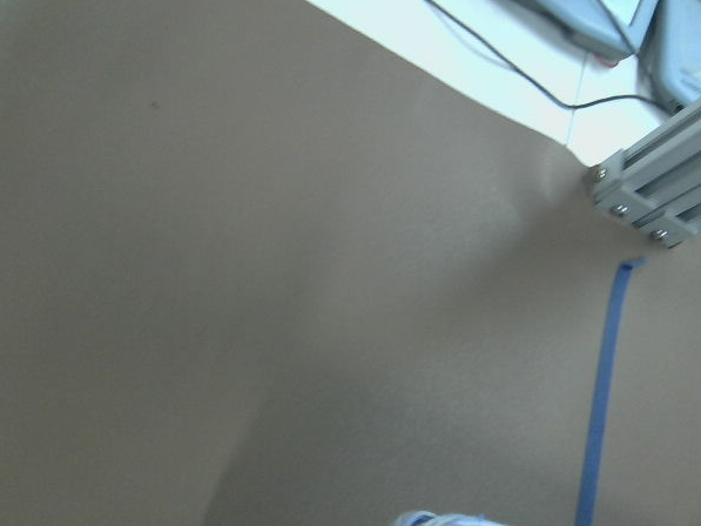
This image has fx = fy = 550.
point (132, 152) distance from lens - 256mm
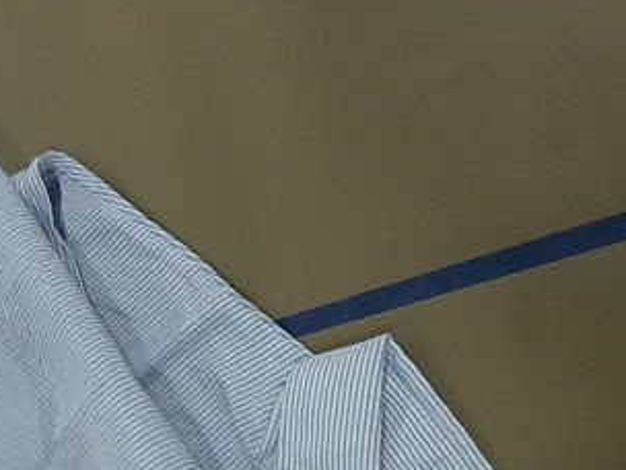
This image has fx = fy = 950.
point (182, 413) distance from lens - 402mm
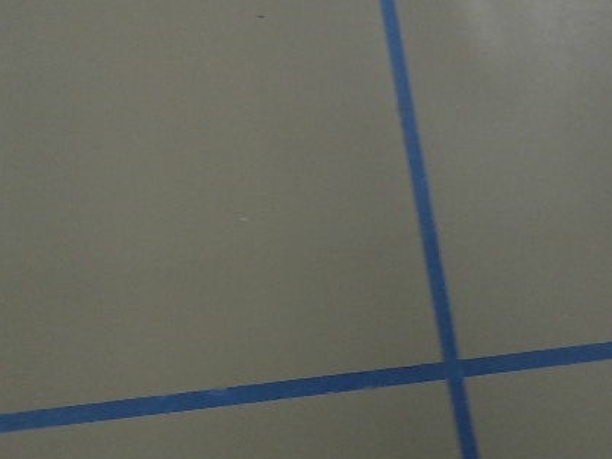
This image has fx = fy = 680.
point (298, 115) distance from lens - 430mm
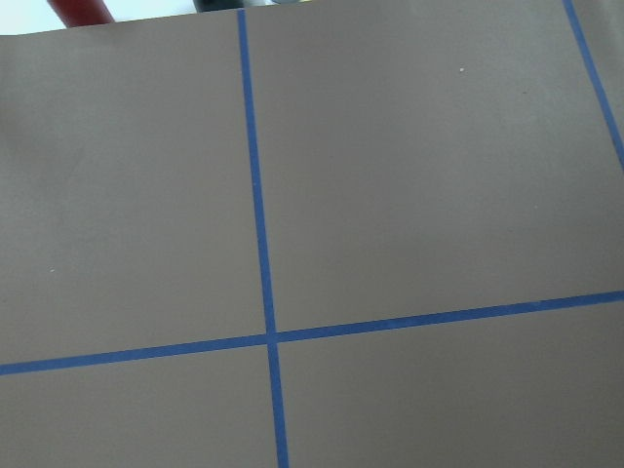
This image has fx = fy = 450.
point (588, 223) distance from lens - 472mm
